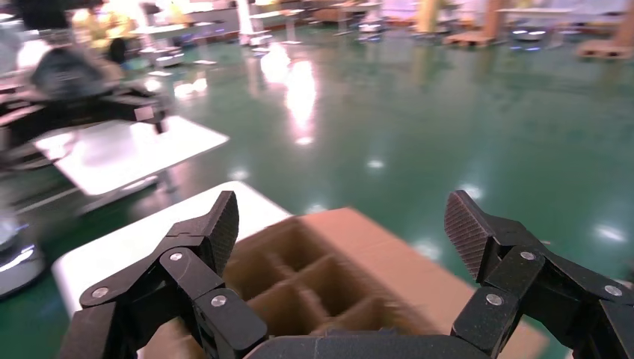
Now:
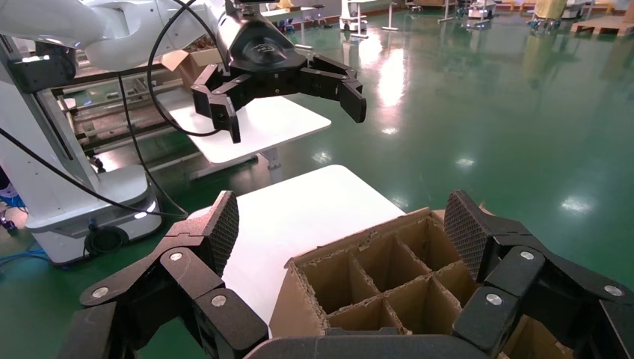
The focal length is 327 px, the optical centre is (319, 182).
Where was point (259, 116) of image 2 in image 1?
[151, 138]
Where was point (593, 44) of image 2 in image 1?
[463, 54]
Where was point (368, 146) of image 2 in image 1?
[278, 158]
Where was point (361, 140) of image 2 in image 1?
[274, 153]
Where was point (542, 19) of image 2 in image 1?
[423, 33]
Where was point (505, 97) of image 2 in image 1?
[399, 102]
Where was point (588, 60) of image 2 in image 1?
[461, 67]
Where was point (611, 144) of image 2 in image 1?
[483, 138]
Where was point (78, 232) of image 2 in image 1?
out of view
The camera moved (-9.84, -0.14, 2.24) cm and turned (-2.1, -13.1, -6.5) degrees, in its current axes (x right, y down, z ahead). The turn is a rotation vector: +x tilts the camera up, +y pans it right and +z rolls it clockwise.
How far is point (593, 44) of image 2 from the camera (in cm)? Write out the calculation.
In image 1: (463, 54)
Lens distortion: small
Without the rotation = (463, 54) rotated by (2.1, 13.1, 6.5) degrees = (585, 44)
Parallax in x = 585 - 593 = -8 px, too small to triangulate
Depth by eye ≈ 477.7 cm
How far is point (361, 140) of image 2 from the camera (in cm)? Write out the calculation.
In image 1: (274, 153)
Lens distortion: small
Without the rotation = (274, 153) rotated by (2.1, 13.1, 6.5) degrees = (353, 140)
Parallax in x = 353 - 361 = -8 px, too small to triangulate
Depth by eye ≈ 271.3 cm
